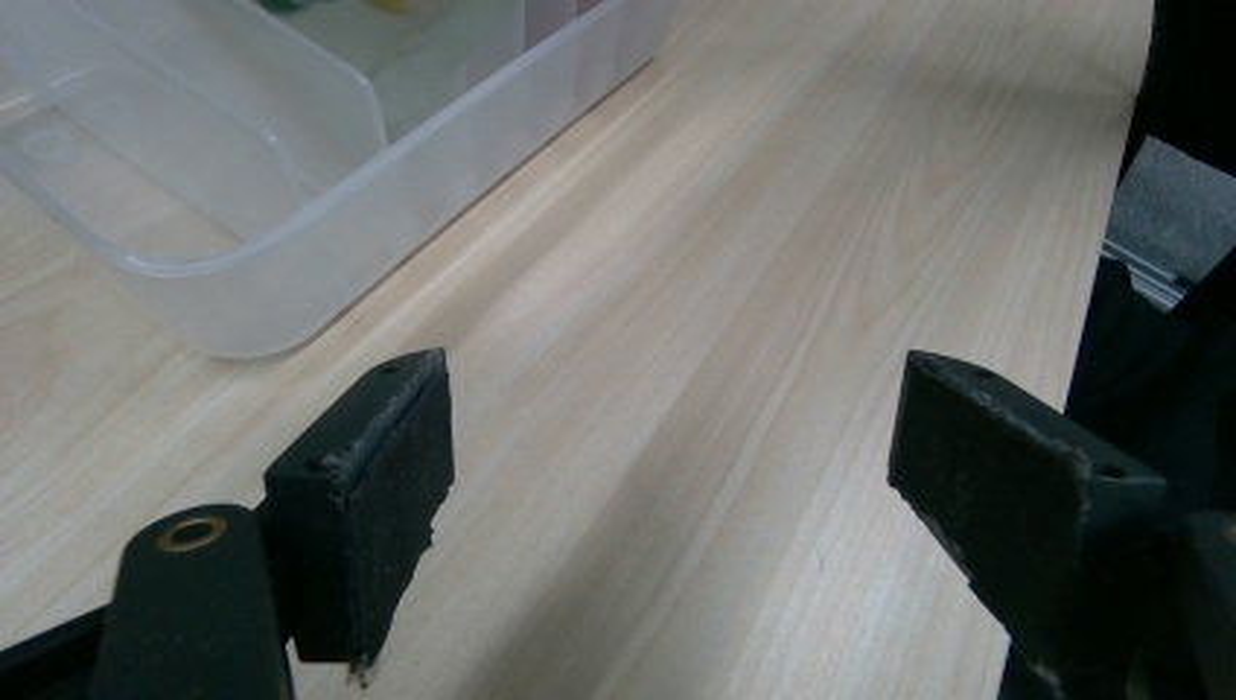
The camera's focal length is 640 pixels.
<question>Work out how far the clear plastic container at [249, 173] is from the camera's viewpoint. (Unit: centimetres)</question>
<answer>20.0 centimeters</answer>
